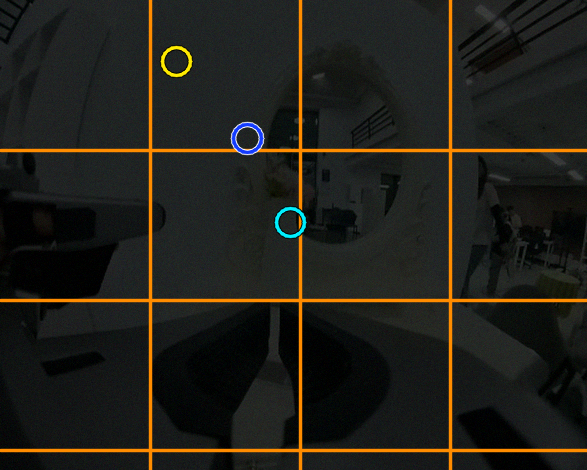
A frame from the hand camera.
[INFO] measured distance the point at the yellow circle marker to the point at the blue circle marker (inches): 14.8
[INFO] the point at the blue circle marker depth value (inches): 18.3
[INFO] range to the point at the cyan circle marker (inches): 17.4
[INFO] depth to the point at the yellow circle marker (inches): 15.2
